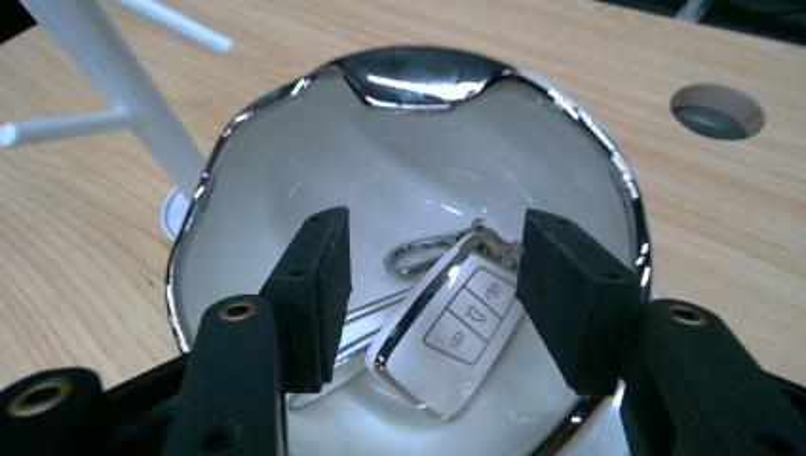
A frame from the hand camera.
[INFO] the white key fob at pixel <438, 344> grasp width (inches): 1.5
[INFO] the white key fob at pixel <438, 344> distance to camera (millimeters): 139
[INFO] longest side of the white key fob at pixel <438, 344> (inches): 2.5
